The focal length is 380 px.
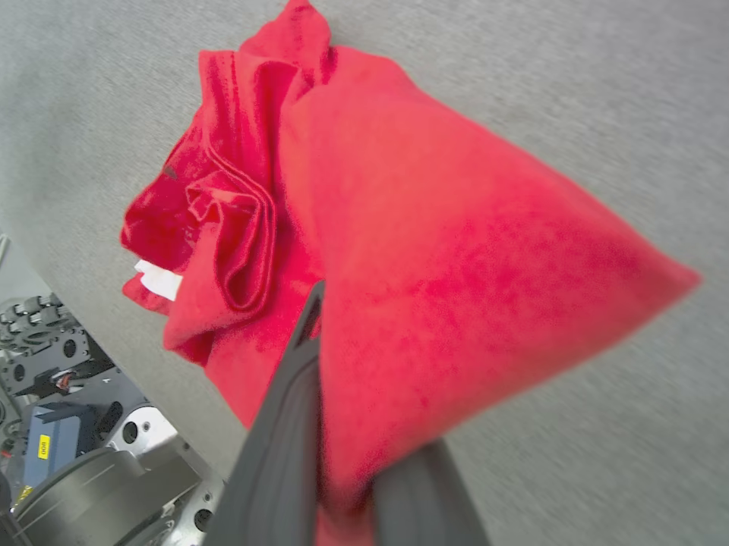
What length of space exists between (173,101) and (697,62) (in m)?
0.274

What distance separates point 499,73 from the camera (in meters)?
0.183

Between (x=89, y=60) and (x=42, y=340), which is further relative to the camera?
(x=42, y=340)

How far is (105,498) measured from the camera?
332 millimetres

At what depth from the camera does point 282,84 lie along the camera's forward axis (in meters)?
0.167

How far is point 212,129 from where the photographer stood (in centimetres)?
16.3

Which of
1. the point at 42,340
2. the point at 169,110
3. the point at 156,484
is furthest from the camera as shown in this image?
the point at 42,340

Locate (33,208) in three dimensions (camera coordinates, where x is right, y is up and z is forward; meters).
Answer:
(-0.240, 0.047, 0.248)

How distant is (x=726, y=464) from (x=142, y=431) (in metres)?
0.542

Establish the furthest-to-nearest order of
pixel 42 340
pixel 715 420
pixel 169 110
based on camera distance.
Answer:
pixel 42 340 → pixel 169 110 → pixel 715 420

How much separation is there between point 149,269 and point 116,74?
0.152 m

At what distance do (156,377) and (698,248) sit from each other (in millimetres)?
285

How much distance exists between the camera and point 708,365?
156 mm

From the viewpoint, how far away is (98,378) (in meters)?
0.492

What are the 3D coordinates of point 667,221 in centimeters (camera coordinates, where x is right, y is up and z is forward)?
(12.8, 2.2, 16.3)

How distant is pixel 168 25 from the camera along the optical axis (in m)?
0.231

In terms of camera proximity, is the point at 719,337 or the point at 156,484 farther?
the point at 156,484

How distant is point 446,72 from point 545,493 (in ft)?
0.661

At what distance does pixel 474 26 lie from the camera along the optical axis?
18.9 centimetres

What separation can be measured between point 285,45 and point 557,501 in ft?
0.804

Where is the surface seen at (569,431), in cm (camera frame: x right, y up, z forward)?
(8.8, -6.8, 16.4)

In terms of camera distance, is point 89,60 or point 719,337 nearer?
point 719,337

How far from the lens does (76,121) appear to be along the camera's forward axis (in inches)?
9.54
